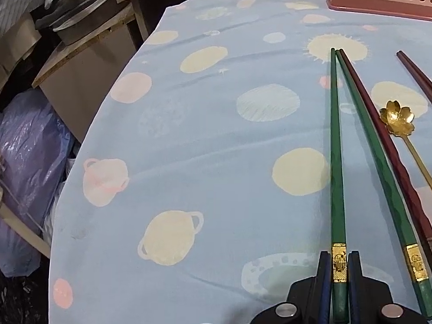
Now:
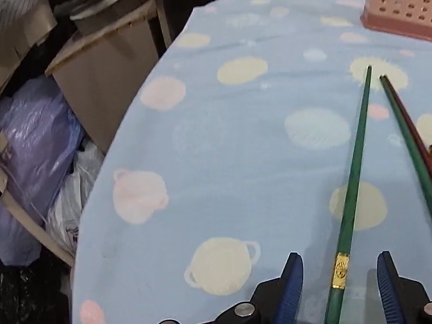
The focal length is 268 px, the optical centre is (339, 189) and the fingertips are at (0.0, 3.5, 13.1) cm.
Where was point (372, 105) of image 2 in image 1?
[325, 77]
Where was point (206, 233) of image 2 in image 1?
[159, 207]
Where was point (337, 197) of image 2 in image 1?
[280, 165]
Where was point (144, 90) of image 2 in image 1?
[114, 87]
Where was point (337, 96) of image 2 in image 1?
[291, 73]
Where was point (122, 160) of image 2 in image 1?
[92, 150]
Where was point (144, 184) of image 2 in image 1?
[109, 170]
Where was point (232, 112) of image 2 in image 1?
[190, 97]
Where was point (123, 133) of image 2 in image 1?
[94, 127]
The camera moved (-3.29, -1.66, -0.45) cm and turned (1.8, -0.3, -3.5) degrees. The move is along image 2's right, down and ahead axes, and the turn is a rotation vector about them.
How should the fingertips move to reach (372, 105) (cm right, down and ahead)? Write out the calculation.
Same point in image 1: (325, 77)
Lens distortion: small
With the camera's turn undone = (325, 77) rotated by (-1.8, 0.3, 3.5) degrees = (333, 86)
Shift in x = 333 - 372 = -39 px
Pixels from centre = 333 - 339 = -6 px
Depth = (focal length * move right - pixels from centre * move ahead) / shift = (268 * (-3.29) - (-6) * (-0.45)) / (-39) = (-881.72 - 2.7) / (-39) = -884.42 / (-39) = 22.7 cm
Right of the camera ≈ 2.9 cm
Down from the camera ≈ -7.4 cm
Offset = (right, down, depth) - fingertips = (2.9, -7.4, 22.7) - (0.0, 3.5, 13.1) = (2.9, -10.9, 9.6) cm
Between the fingers? no
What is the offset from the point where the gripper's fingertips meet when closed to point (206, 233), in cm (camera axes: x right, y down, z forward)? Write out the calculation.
Same point in image 1: (159, 207)
Lens distortion: too large to triangulate
Estimated depth ≈ 14.1 cm
Right of the camera ≈ -7.8 cm
Down from the camera ≈ 2.6 cm
Offset = (right, down, depth) - fingertips = (-7.8, 2.6, 14.1) - (0.0, 3.5, 13.1) = (-7.8, -0.9, 1.0) cm
Between the fingers? no
